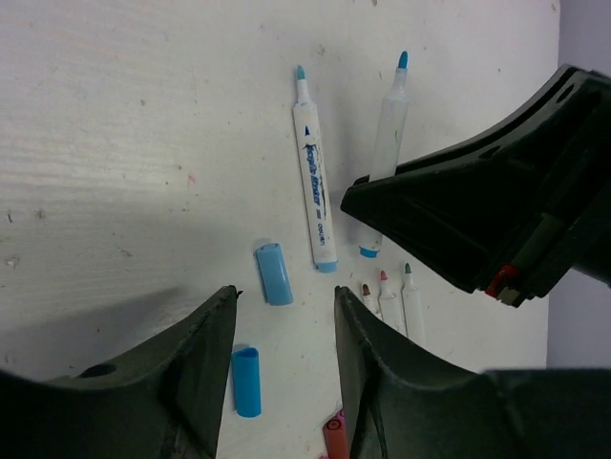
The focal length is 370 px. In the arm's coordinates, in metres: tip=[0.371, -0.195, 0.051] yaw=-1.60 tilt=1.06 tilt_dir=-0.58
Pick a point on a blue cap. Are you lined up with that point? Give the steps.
Blue cap: at (275, 273)
Where the gripper would land if it went straight down: (236, 283)
Offset right in the image ≈ 0.018 m
Offset up in the image ≈ 0.004 m
Image right, in the arm's axes = (cos(yaw), sin(yaw)) = (cos(-1.60), sin(-1.60)) = (-0.029, -1.000)
Image up, in the arm's axes = (-sin(yaw), cos(yaw)) = (1.000, -0.029)
Move = offset right × image right + offset up × image up = 0.018 × (-0.029, -1.000) + 0.004 × (1.000, -0.029) = (0.003, -0.018) m
New position = tip + move = (0.371, -0.195) + (0.003, -0.018) = (0.374, -0.213) m
Length of the move = √(0.003² + (-0.018)²) = 0.018 m
Lined up (within 0.02 m)? 0.018 < 0.02, so yes
